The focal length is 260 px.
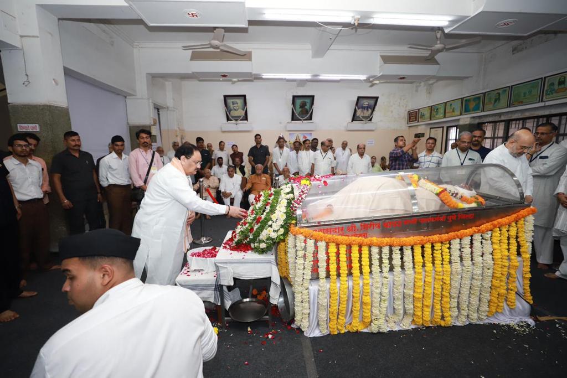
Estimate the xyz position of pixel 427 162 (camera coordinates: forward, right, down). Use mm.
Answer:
(5133, 2833, -522)

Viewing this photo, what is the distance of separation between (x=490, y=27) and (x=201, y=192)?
6590 mm

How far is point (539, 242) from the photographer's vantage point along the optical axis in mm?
4043

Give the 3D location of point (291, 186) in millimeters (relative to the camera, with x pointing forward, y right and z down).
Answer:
(2840, 87, -24)

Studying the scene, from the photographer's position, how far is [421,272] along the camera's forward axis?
2572 millimetres

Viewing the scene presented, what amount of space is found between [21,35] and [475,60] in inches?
410

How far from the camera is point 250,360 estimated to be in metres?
2.34

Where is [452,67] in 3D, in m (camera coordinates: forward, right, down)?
(7.66, 4.94, -3.57)

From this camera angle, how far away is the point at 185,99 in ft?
32.0

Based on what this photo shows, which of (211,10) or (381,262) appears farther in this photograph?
(211,10)

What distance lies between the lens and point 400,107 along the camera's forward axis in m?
10.5

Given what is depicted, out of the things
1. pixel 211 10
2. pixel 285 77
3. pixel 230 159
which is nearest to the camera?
pixel 211 10

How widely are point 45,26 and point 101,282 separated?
5.01 m

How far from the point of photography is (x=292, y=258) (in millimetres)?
2572

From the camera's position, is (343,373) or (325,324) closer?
(343,373)

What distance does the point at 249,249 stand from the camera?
9.26 ft

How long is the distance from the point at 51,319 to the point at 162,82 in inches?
296

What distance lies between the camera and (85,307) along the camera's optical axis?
104 centimetres

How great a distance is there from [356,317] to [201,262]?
1697 mm

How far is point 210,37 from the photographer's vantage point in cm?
705

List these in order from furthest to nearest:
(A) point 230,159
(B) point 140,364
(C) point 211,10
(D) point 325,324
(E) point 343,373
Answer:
(A) point 230,159, (C) point 211,10, (D) point 325,324, (E) point 343,373, (B) point 140,364

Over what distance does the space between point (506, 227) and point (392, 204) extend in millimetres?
1184

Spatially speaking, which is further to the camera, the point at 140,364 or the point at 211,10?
the point at 211,10
